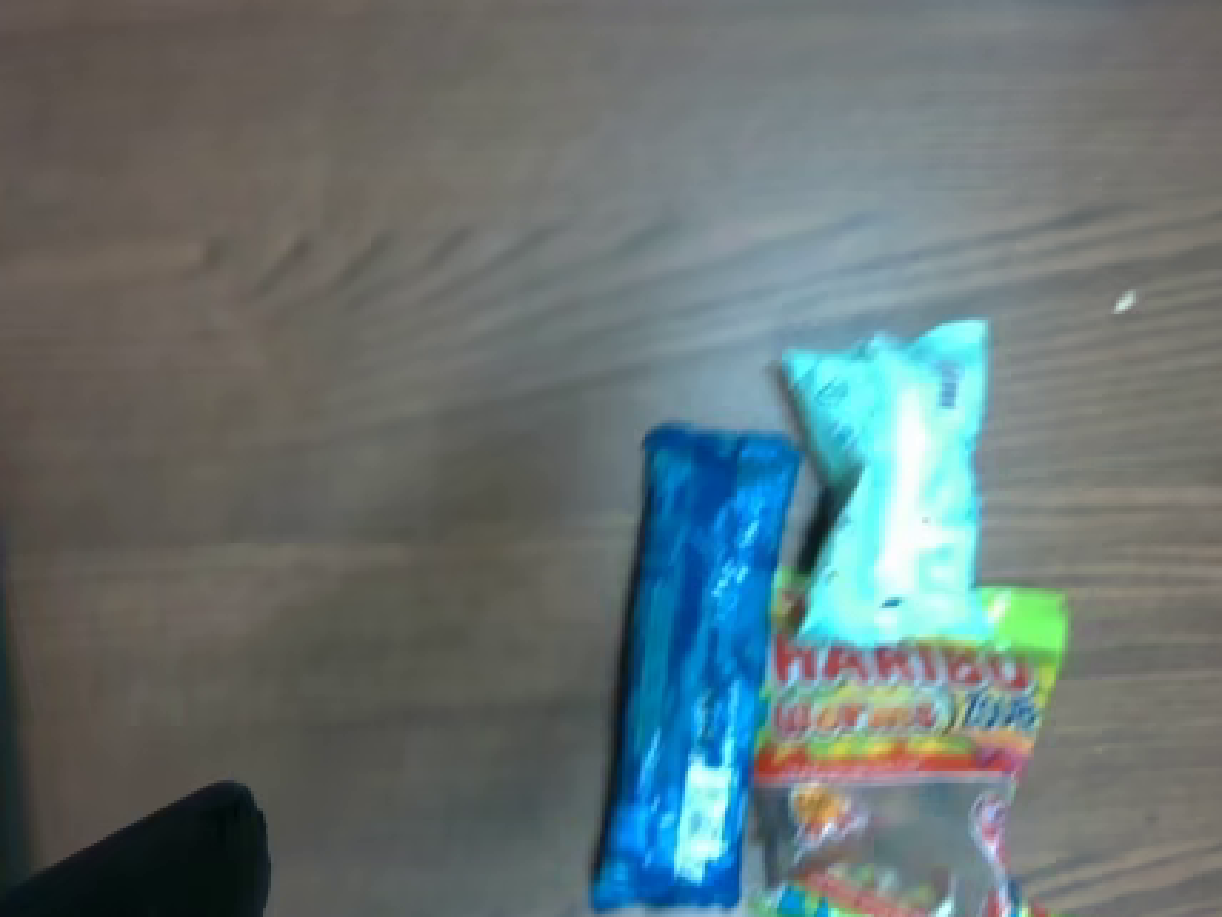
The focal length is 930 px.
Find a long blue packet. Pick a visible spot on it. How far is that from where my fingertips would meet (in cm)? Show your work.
Where the fingertips would meet: at (733, 839), depth: about 9.5 cm
Long blue packet: at (720, 475), depth: about 36.5 cm
Ahead = object depth - fingertip depth = 36.5 - 9.5 = 27.0 cm
Right of the fingertips: about -0.7 cm
Down from the fingertips: about -4.7 cm
Straight-line distance = sqrt(ahead^2 + right^2 + down^2) = sqrt(27.0^2 + (-0.7)^2 + (-4.7)^2) = 27.4 cm
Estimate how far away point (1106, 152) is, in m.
0.397
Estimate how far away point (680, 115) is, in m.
0.378
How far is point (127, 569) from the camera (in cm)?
36.5
